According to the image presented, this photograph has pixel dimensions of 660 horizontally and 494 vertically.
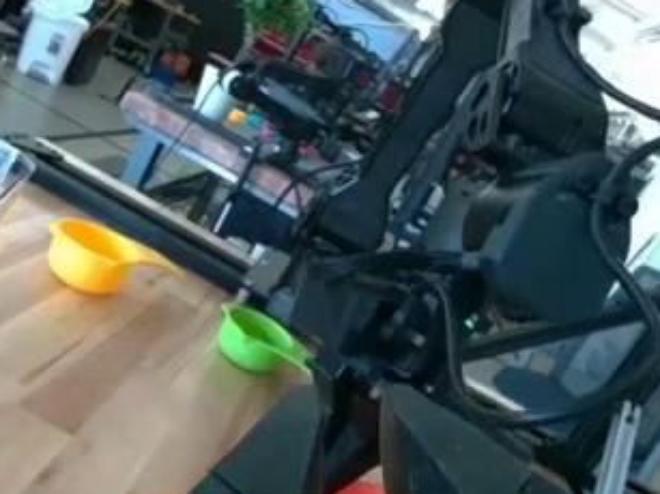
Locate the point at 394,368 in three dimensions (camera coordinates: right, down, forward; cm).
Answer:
(3.3, 6.4, 36.4)

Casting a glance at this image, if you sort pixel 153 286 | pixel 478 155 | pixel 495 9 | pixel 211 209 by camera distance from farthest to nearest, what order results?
pixel 211 209 → pixel 153 286 → pixel 495 9 → pixel 478 155

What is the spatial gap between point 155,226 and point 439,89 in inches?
13.31

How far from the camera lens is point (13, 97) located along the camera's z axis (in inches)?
156.48

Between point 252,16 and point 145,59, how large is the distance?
2902 millimetres

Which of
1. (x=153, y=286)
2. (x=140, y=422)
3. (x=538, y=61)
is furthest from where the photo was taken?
(x=153, y=286)

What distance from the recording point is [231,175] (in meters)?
1.844

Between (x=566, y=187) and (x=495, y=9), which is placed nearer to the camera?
(x=566, y=187)

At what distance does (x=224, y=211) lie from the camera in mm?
1806

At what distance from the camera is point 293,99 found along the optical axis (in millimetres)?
1962

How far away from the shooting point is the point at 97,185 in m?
0.807

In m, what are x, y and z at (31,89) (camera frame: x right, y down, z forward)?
(-1.883, -0.991, 4.358)

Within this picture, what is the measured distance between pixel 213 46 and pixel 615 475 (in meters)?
4.463

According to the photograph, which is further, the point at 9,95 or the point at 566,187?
the point at 9,95

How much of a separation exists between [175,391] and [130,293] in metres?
0.155

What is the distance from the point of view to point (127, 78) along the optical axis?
4878mm

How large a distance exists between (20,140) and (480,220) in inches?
25.09

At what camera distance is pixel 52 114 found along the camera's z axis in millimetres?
4045

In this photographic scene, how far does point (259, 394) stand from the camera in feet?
1.876

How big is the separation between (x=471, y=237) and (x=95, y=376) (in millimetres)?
274

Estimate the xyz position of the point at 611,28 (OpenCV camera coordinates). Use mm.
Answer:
(1844, -1425, 4770)

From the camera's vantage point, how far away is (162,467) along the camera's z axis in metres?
0.411

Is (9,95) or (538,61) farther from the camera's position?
(9,95)
